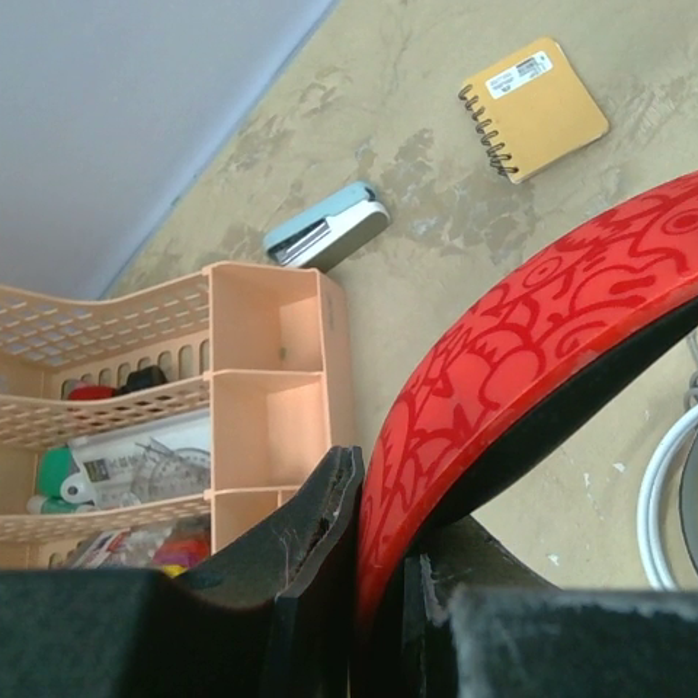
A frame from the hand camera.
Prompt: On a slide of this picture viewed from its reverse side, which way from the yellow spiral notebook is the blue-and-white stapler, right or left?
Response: right

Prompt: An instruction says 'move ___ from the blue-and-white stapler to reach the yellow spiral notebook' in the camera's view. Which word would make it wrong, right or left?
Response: left

